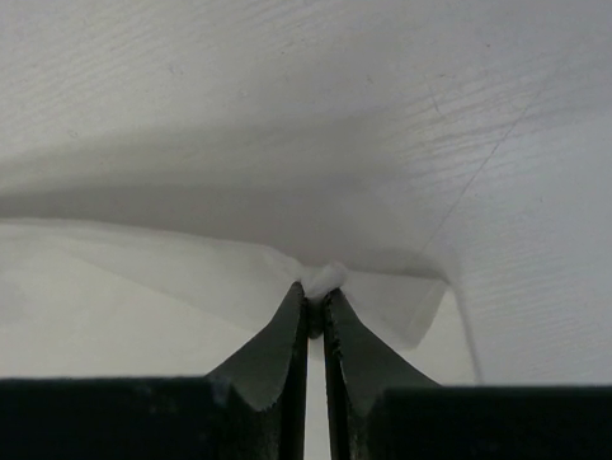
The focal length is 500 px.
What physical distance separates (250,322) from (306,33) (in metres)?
0.124

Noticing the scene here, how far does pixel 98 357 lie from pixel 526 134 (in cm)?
21.3

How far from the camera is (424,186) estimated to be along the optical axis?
185 millimetres

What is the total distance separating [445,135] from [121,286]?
5.88 inches

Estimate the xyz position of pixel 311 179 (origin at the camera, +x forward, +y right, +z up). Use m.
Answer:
(0.188, 0.002, 0.019)

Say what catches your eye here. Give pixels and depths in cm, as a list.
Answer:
- t-shirt (160, 253): 21.0 cm

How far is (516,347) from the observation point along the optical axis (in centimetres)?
21.7

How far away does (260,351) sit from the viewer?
0.307 ft

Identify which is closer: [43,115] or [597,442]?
[597,442]

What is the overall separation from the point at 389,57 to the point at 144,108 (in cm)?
8.9

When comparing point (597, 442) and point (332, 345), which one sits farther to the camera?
point (332, 345)

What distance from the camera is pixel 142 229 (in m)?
0.206

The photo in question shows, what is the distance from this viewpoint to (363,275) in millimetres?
206

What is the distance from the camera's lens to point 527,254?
0.195 meters

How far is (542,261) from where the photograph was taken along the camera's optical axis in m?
0.195

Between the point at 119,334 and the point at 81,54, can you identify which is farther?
the point at 119,334

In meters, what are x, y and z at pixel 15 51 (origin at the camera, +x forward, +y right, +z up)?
(0.176, -0.102, 0.063)

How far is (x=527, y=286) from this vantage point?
20.2 cm
